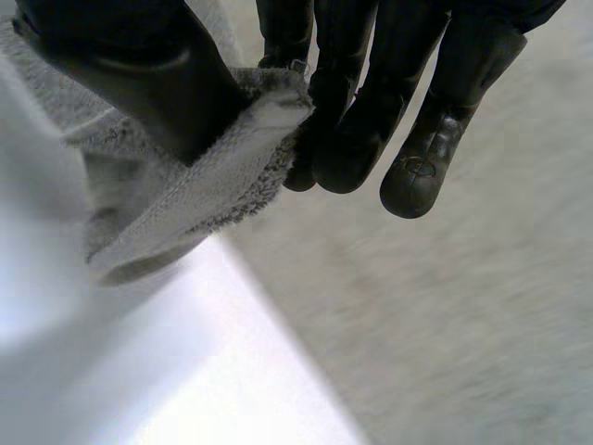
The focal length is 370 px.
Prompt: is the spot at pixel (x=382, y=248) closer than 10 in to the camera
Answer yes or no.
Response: no

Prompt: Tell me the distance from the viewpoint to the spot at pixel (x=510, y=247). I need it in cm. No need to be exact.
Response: around 54 cm

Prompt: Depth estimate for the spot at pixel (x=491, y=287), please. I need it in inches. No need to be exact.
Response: around 22 in

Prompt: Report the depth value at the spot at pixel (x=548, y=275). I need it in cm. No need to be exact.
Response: around 53 cm

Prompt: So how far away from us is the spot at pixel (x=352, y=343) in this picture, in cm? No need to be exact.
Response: around 61 cm

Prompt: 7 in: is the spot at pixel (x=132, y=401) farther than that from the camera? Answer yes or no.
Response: yes

